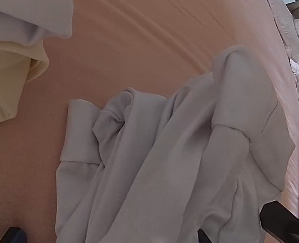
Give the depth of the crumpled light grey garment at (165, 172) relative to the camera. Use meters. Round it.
Around 0.09 meters.

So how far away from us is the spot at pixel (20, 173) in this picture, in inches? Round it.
Around 4 inches.

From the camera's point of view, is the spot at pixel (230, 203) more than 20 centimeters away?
No.

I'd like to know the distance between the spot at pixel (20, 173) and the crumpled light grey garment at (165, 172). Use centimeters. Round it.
Around 7 centimeters.

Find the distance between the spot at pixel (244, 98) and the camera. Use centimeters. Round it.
Around 10 centimeters.

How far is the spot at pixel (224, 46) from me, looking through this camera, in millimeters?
Around 303 millimeters.

